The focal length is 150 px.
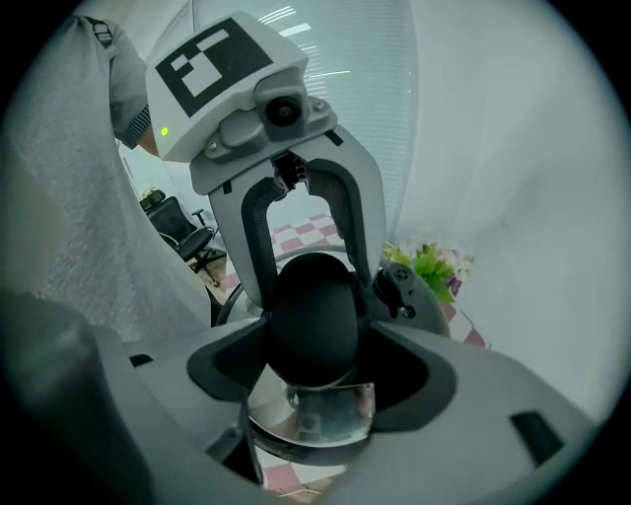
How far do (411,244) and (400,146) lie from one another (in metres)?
0.449

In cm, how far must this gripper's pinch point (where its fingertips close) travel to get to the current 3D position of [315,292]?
2.2

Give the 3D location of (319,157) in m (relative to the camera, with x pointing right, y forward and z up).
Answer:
(0.002, 0.082, 0.056)

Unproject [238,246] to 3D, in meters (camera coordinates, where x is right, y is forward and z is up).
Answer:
(-0.051, 0.090, 0.003)

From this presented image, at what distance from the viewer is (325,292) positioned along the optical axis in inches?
4.31

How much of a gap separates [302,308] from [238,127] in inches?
4.78

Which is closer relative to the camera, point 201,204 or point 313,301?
point 313,301

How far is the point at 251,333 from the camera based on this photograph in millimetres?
82

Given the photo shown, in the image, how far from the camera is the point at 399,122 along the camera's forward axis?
0.422 meters

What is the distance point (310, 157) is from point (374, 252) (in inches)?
2.84

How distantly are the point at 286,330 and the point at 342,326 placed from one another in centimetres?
3.9

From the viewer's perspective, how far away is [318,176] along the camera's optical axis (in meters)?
0.095

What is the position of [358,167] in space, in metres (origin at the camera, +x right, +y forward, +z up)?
(0.026, 0.084, 0.052)

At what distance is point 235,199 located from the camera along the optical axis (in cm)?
8.4

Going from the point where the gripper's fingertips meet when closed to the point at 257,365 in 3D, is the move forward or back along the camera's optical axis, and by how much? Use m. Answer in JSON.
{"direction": "back", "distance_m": 0.024}

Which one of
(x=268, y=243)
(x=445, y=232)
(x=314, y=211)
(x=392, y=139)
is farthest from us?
(x=314, y=211)

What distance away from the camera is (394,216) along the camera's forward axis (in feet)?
2.271

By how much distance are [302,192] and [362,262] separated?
793mm

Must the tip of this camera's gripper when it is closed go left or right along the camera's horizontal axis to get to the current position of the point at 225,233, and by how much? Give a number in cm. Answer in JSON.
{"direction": "left", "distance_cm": 5.3}

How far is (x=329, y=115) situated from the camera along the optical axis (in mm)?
72

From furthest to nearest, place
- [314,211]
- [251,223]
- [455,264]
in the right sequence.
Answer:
[314,211]
[455,264]
[251,223]

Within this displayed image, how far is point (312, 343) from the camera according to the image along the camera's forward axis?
9.1cm

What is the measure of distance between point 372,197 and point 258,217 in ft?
0.251

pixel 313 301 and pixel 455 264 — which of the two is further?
pixel 455 264

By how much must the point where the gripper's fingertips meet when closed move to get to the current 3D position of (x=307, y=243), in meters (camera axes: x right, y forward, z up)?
(-0.032, 0.463, 0.079)

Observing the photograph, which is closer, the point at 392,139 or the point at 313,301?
the point at 313,301

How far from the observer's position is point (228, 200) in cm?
8.4
